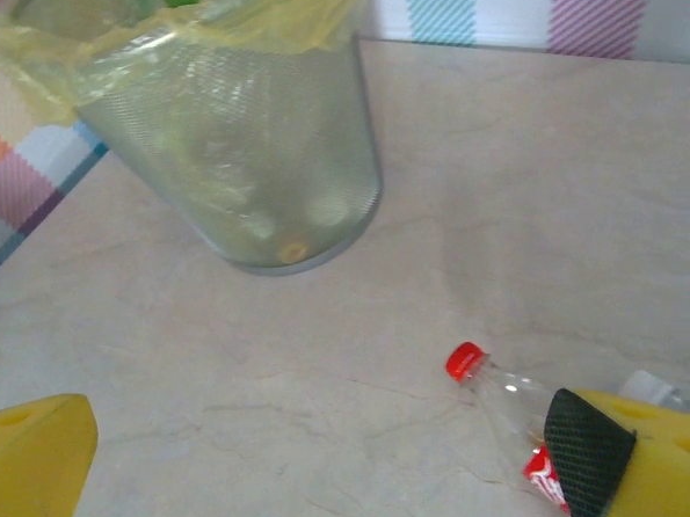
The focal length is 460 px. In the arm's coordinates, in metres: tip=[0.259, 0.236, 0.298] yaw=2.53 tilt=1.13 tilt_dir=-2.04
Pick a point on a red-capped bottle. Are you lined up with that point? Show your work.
Red-capped bottle: at (502, 391)
Where the gripper would land if lowered vertically: below the image
Error right in the image ≈ 0.065 m
Error up in the image ≈ 0.093 m
Image right, in the arm's axes = (cos(yaw), sin(yaw)) = (cos(2.53), sin(2.53)) = (-0.819, 0.574)
Image up, in the arm's axes = (-sin(yaw), cos(yaw)) = (-0.574, -0.819)
Move = error right · image right + error up · image up = 0.065 · (-0.819, 0.574) + 0.093 · (-0.574, -0.819) = (-0.107, -0.039) m
New position = tip + move = (0.259, 0.236) + (-0.107, -0.039) = (0.152, 0.197) m
Length of the move = √((-0.107)² + (-0.039)²) = 0.114 m
Lined up (within 0.02 m)? 0.114 ≥ 0.02, so no
